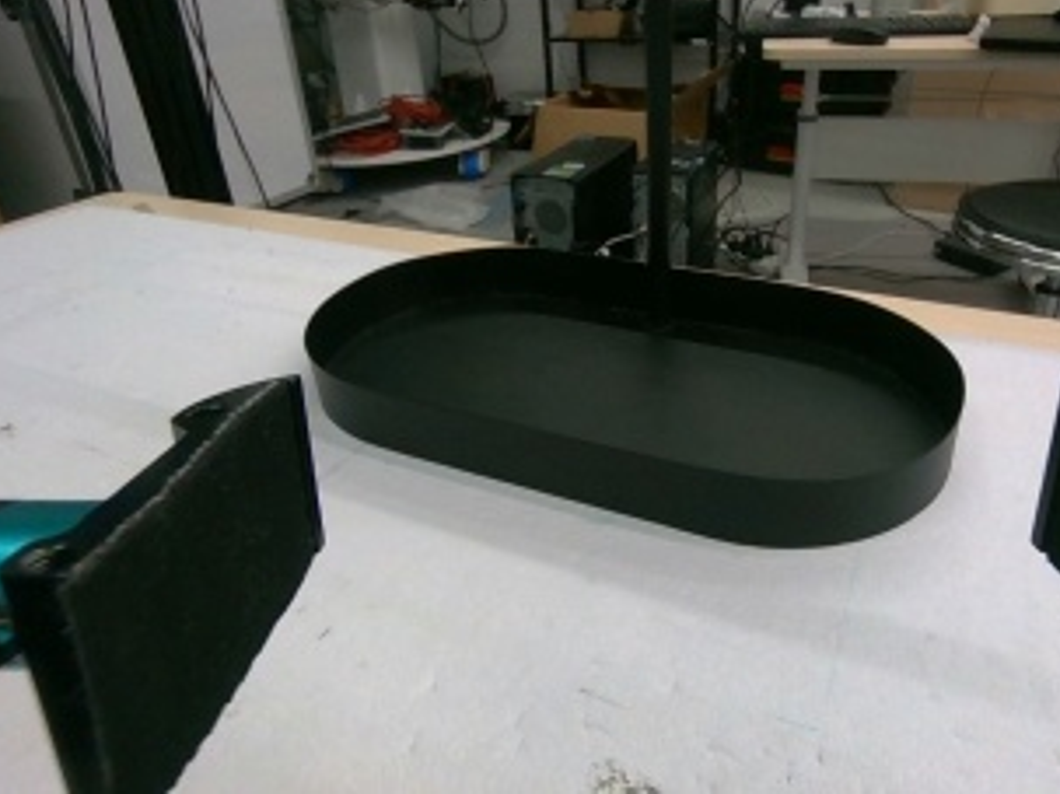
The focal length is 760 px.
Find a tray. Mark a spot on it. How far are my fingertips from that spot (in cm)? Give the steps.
Where the fingertips would meet: at (653, 432), depth ≈ 11.2 cm
Tray: at (641, 383), depth ≈ 35.3 cm
Forward = object depth - fingertip depth = 35.3 - 11.2 = 24.1 cm
Right of the fingertips ≈ 1.4 cm
Down from the fingertips ≈ -0.5 cm
Total distance = √(forward² + right² + down²) = √(24.1² + 1.4² + (-0.5)²) = 24.1 cm
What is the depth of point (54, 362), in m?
0.402
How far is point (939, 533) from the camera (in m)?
0.260
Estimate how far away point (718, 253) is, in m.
2.088
